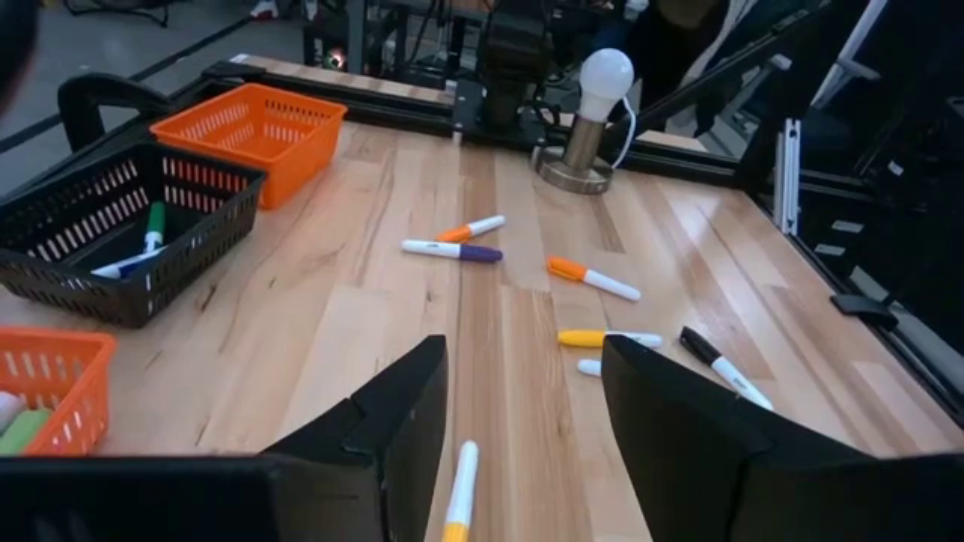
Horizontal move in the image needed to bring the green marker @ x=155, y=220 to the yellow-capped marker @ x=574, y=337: right.
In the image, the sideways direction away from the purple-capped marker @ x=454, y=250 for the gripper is right.
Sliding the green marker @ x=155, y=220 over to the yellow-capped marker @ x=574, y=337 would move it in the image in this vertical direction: down.
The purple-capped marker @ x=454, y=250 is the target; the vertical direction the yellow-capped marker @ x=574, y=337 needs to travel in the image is up.
